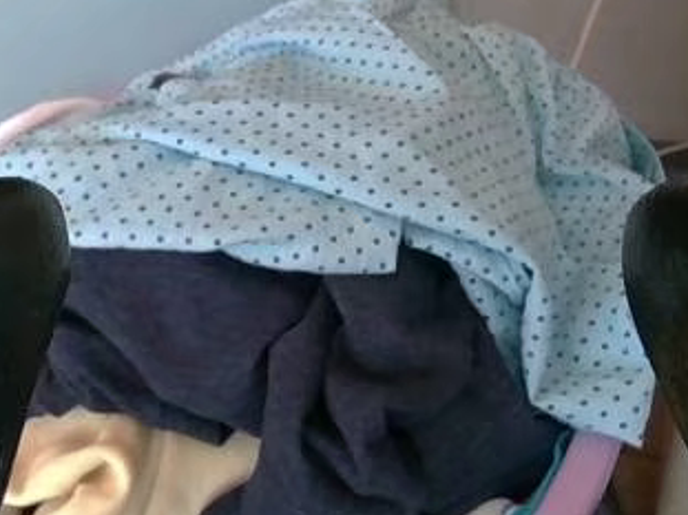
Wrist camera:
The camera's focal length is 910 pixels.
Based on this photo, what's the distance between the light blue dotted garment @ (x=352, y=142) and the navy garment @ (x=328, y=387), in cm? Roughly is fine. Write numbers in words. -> Eight centimetres
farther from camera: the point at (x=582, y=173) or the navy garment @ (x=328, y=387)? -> The point at (x=582, y=173)
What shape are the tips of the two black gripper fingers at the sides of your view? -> They are rounded.
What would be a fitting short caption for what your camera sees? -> Pile of crumpled laundry
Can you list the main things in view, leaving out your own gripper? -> I can see a light blue dotted cloth, a dark navy cloth, a beige cloth and parts of a pink rim.
